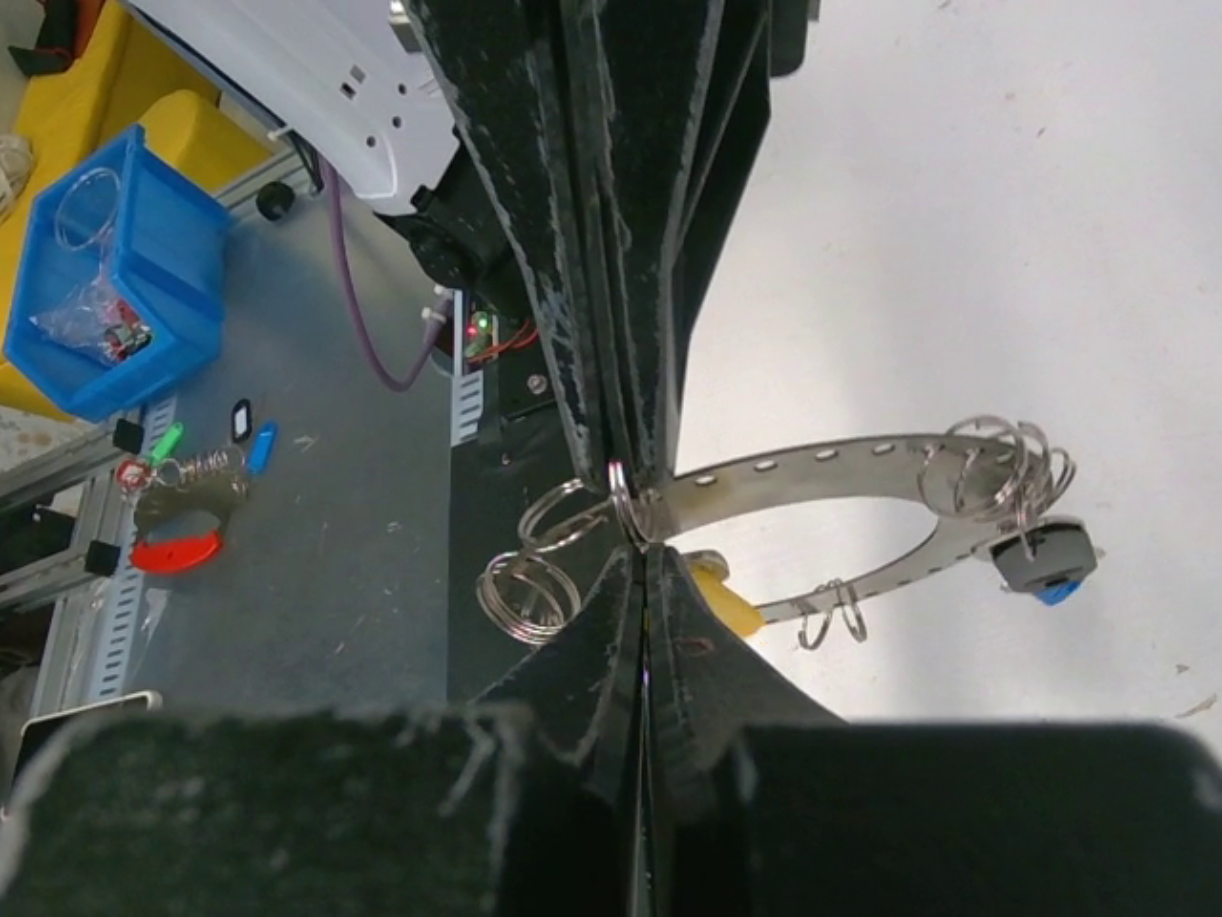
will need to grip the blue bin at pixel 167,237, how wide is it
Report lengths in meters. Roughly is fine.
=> 0.25 meters
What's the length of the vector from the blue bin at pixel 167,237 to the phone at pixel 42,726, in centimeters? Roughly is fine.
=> 45 centimeters
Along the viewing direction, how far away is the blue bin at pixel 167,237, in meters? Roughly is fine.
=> 0.78 meters
